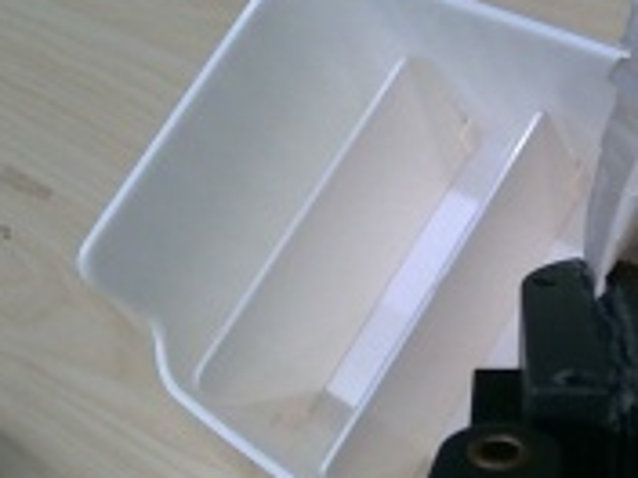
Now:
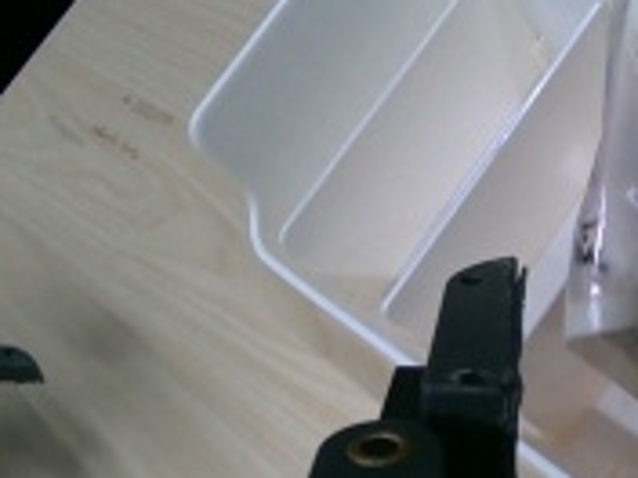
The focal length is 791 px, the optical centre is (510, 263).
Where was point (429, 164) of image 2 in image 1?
[355, 270]
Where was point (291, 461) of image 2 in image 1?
out of view
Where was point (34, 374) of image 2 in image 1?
out of view
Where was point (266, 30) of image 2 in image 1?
[163, 144]
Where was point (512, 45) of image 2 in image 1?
[439, 132]
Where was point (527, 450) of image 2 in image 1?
out of view
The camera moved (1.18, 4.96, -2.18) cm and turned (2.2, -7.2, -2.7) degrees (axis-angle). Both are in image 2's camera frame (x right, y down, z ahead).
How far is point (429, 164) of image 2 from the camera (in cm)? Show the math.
In image 1: (355, 270)
Lens distortion: small
With the camera's turn undone = (355, 270) rotated by (-2.2, 7.2, 2.7) degrees = (455, 295)
Shift in y = 295 - 164 = 131 px
Pixels from centre = 295 - 263 = 32 px
Depth = (focal length * move down - pixels from centre * move ahead) / shift = (791 * 4.96 - 32 * (-2.18)) / 131 = (3923.36 - (-69.76)) / 131 = 3993.12 / 131 = 30.5 cm
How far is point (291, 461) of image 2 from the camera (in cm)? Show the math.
In image 1: out of view, so can't triangulate
Estimated depth ~ 30.8 cm
